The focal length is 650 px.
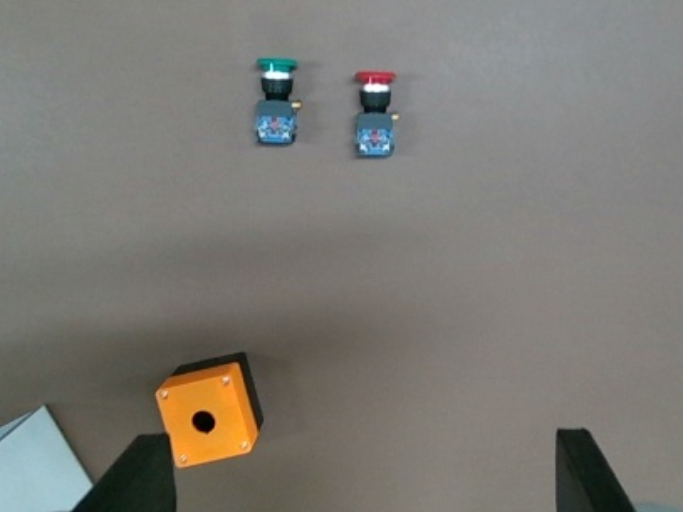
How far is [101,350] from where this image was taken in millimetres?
687

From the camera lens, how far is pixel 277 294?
663 mm

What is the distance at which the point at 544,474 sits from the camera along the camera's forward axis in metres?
0.68

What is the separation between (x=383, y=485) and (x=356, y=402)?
0.10m

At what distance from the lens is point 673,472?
26.42 inches

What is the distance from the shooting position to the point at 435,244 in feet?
2.10

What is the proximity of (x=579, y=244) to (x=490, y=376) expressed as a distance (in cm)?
16.3

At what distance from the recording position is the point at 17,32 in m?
0.63

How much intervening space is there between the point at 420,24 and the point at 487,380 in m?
0.36

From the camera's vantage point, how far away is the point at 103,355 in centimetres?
68.8

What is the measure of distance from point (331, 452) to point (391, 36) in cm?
42.5

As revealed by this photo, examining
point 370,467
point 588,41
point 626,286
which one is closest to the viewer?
point 588,41

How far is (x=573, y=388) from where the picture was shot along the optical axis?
26.00 inches

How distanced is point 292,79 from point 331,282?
20.1 centimetres

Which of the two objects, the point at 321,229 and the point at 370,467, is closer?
the point at 321,229

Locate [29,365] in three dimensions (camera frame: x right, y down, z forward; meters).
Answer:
(-0.312, 0.108, 0.696)

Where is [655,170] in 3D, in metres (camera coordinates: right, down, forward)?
(0.310, -0.084, 0.608)

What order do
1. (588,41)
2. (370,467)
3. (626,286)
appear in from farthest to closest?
(370,467)
(626,286)
(588,41)

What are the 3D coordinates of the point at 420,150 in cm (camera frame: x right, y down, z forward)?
(7.7, -10.3, 62.3)

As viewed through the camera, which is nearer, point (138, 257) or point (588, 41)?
point (588, 41)

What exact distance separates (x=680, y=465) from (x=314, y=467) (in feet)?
1.27

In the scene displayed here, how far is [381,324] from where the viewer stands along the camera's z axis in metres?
0.66

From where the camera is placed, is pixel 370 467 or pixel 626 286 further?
pixel 370 467
